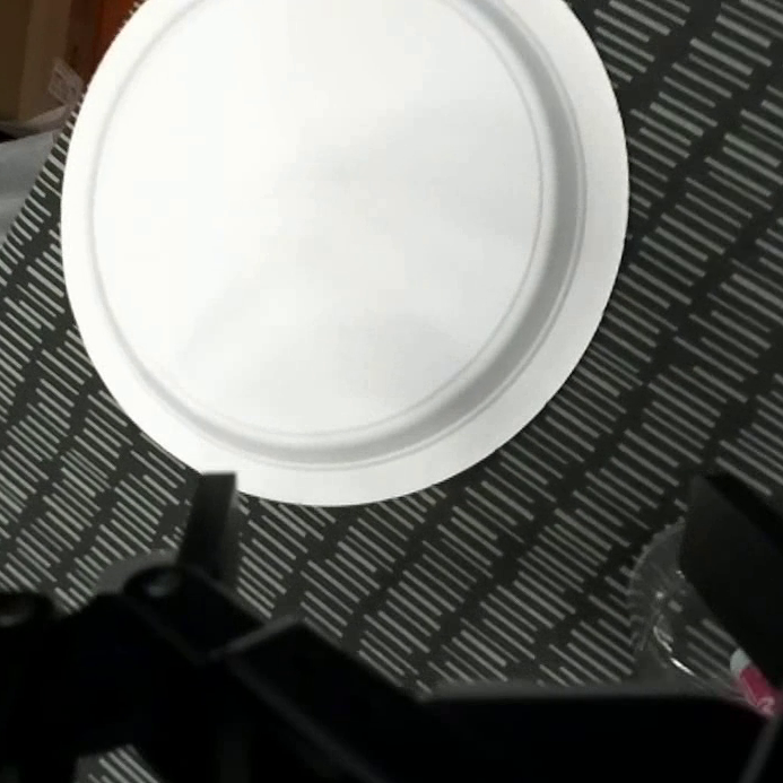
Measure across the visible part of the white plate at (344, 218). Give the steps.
Physical span ≈ 25.6 cm
Edges: (63, 252), (620, 252)
Span in the image = 620 − 63 = 557 px
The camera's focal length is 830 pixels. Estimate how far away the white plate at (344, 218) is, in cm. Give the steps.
Depth = focal length × physical span / span in the image = 830 × 25.6 / 557 = 38.1 cm
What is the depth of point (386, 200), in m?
0.356
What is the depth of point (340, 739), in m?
0.080
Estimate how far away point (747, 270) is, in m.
0.315
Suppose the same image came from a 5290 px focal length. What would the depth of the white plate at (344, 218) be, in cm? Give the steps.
Depth = focal length × physical span / span in the image = 5290 × 25.6 / 557 = 243.1 cm
